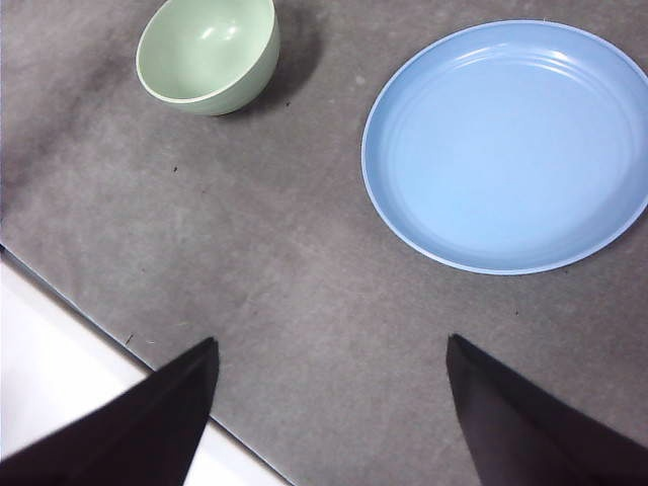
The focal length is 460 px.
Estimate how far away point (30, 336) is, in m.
0.415
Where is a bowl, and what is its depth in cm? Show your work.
Position in the image: (209, 53)
Edges: (136, 58), (278, 58)
Size in pixels = 278 - 136 = 142 px
True size ≈ 12.7 cm
Depth = focal length × true size / size in pixels = 460 × 12.7 / 142 = 41.1 cm
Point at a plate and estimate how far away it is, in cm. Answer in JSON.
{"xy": [506, 146], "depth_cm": 34.4}
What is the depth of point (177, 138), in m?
0.445
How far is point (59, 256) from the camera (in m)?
0.437
